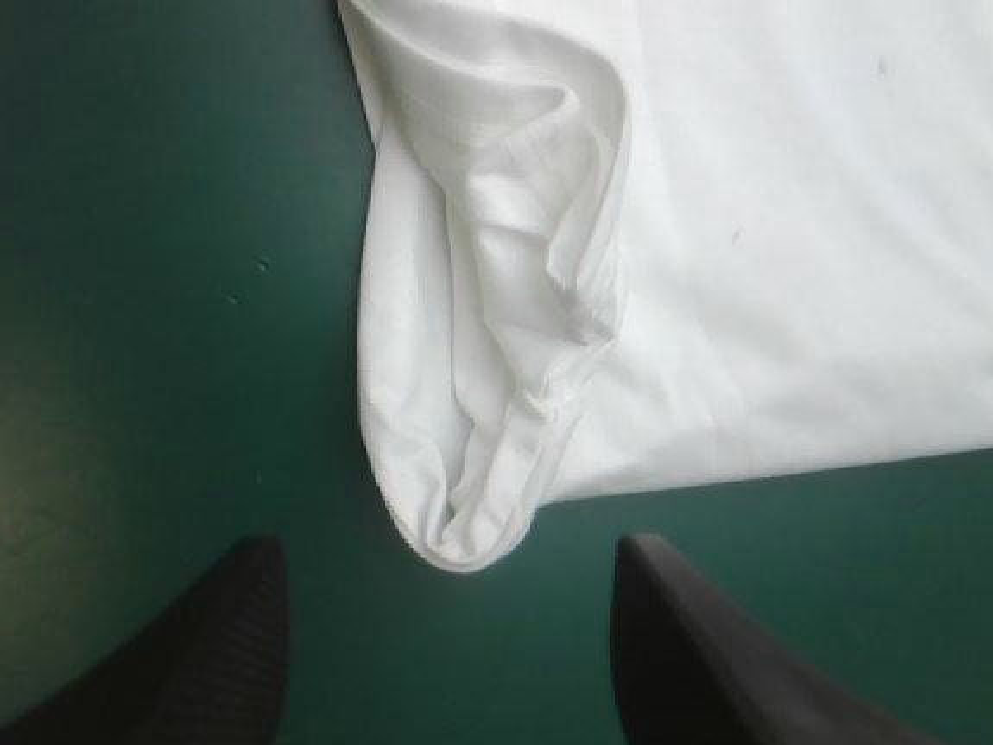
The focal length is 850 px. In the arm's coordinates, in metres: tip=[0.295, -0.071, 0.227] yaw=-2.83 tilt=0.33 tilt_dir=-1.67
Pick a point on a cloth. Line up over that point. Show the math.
Cloth: pixel (688, 242)
Going straight down, the gripper lands at: (396, 458)
Error right in the picture ≈ 0.093 m
Error up in the picture ≈ 0.061 m
Picture right, in the arm's axes = (cos(yaw), sin(yaw)) = (cos(-2.83), sin(-2.83)) = (-0.952, -0.307)
Picture up, in the arm's axes = (-sin(yaw), cos(yaw)) = (0.307, -0.952)
Move = error right · picture right + error up · picture up = 0.093 · (-0.952, -0.307) + 0.061 · (0.307, -0.952) = (-0.070, -0.087) m
Goal = tip + move = (0.295, -0.071) + (-0.070, -0.087) = (0.225, -0.158) m
Distance to move = √((-0.070)² + (-0.087)²) = 0.112 m
Lined up already (within 0.02 m)? 0.112 ≥ 0.02, so no
